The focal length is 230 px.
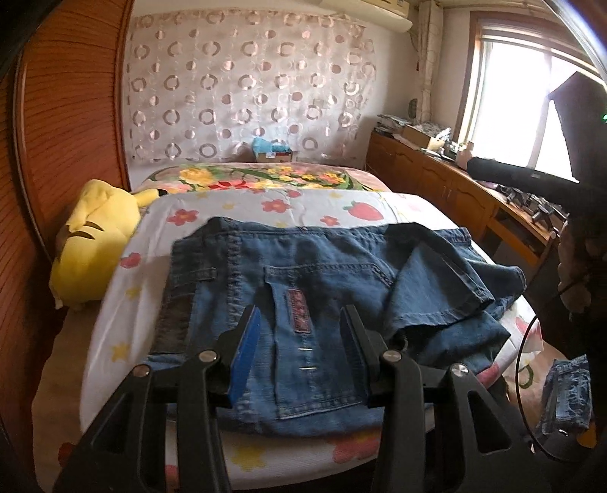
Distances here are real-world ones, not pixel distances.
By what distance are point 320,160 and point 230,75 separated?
117.1 cm

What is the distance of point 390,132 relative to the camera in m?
1.892

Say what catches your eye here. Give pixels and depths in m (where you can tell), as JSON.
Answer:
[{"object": "yellow plush toy", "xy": [95, 242]}, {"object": "wooden wardrobe", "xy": [72, 125]}, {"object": "white flowered sheet", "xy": [265, 206], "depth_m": 0.418}, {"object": "low wooden cabinet", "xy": [455, 182], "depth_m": 1.293}, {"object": "small box", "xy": [273, 151], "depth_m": 1.871}]

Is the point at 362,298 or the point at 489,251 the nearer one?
the point at 362,298

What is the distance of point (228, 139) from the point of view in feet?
5.965

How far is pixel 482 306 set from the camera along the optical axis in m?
0.204

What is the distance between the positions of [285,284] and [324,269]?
0.048m

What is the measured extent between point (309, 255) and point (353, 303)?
77mm

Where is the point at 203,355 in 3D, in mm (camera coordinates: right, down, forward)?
(-35, 37, 73)

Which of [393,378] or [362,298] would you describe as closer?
[393,378]

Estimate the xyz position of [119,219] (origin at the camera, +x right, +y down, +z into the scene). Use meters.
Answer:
(-0.498, -0.091, 0.491)

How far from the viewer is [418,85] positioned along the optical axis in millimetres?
1644

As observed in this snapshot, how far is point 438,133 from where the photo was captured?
1.541 meters

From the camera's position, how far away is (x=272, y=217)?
15.36 inches

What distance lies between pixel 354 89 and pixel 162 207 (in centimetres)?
212.8

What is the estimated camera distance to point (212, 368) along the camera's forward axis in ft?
0.225

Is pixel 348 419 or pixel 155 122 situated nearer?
pixel 348 419

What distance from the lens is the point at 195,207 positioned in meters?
0.392
